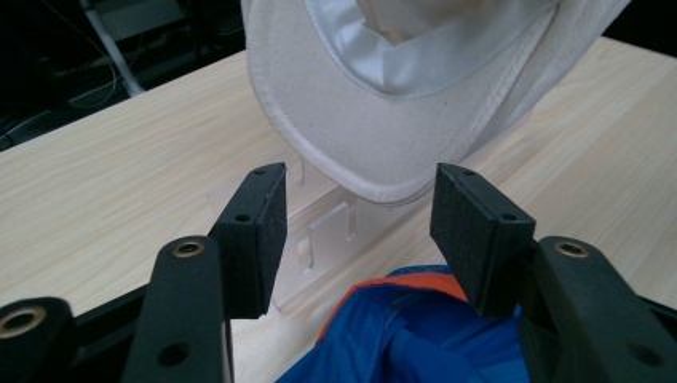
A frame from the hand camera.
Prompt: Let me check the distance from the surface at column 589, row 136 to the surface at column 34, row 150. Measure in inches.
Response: 22.8in.

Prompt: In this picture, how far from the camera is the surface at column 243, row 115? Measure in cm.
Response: 39.2cm.

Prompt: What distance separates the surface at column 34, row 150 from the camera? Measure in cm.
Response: 37.4cm.

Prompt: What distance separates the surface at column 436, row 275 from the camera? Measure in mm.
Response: 208mm.

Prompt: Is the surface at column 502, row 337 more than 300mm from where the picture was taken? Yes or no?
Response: No.

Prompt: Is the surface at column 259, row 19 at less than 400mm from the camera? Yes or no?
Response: Yes.

